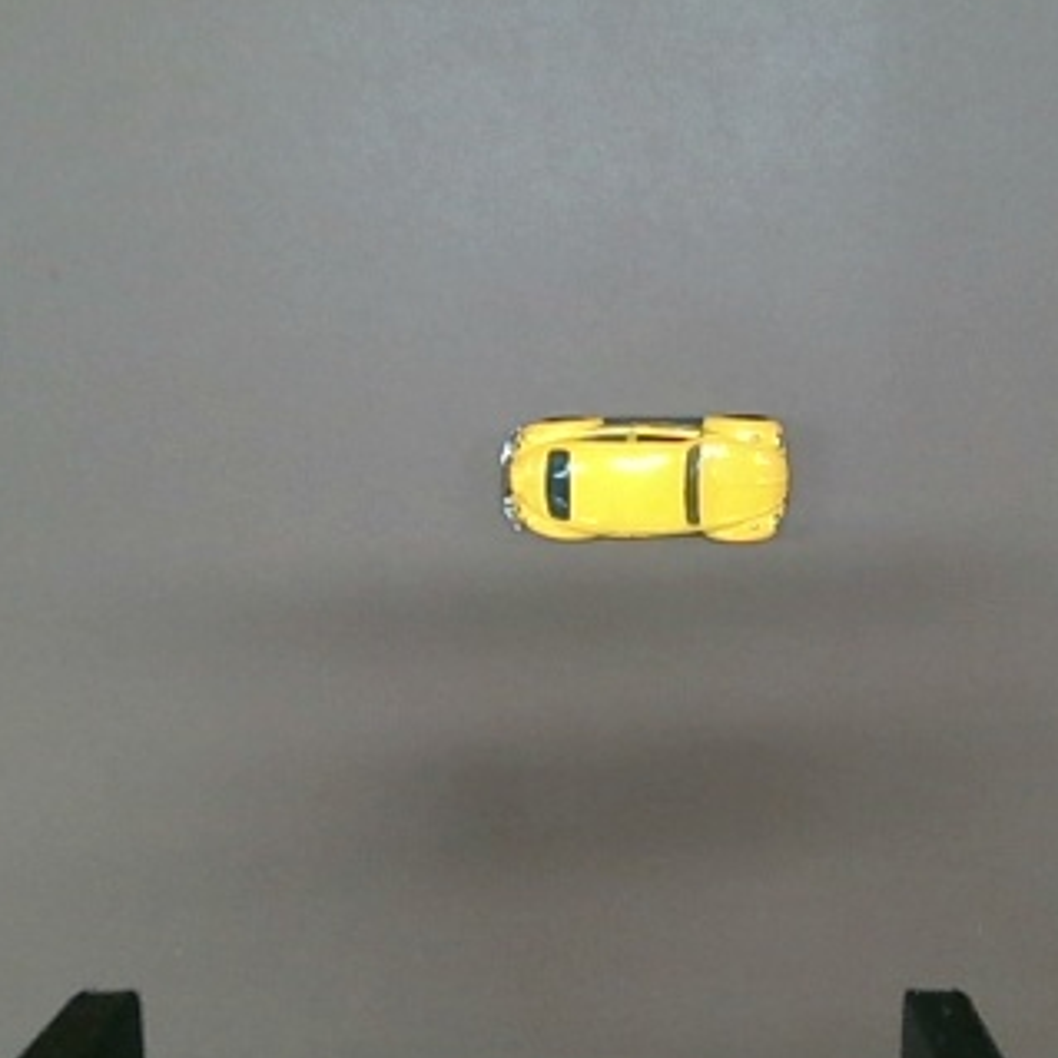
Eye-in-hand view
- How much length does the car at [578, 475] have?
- 10.8 cm
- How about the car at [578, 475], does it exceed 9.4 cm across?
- no
